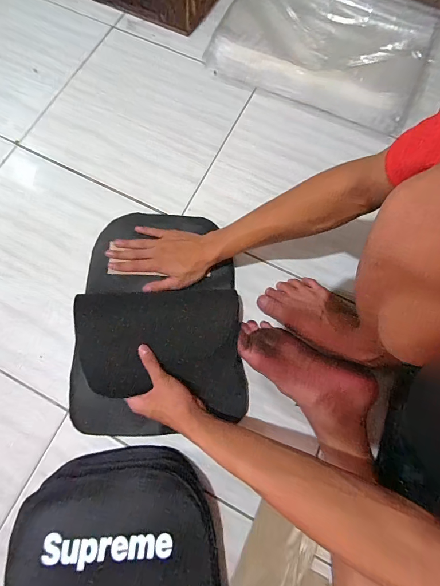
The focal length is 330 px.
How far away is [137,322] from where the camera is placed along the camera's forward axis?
547 mm

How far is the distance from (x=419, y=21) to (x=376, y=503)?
960mm

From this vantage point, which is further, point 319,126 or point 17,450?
point 319,126

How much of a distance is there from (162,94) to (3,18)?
0.456 m

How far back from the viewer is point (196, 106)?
2.312 feet

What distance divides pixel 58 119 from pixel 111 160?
169mm

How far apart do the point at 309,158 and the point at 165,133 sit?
31.7 cm

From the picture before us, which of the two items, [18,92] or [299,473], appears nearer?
[299,473]

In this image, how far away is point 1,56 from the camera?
0.686m

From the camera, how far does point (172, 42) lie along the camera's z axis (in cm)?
73.7

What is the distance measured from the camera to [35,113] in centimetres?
65.7

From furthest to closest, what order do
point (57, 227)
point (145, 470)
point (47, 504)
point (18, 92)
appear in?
point (18, 92)
point (57, 227)
point (145, 470)
point (47, 504)

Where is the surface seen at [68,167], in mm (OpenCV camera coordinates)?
(-319, -264, 634)

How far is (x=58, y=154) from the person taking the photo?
0.641 meters

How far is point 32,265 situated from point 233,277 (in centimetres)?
37.9

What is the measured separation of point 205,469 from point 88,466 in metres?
0.183

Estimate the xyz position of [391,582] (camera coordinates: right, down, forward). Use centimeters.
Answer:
(14.5, 24.8, 31.6)

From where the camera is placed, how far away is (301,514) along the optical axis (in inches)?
14.40

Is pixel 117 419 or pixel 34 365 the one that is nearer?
pixel 117 419

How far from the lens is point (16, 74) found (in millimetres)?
675

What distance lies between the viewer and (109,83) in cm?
69.8

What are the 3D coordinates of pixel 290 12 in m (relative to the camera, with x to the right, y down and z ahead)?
(0.162, -0.658, 0.735)

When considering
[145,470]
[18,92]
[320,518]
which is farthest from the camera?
[18,92]
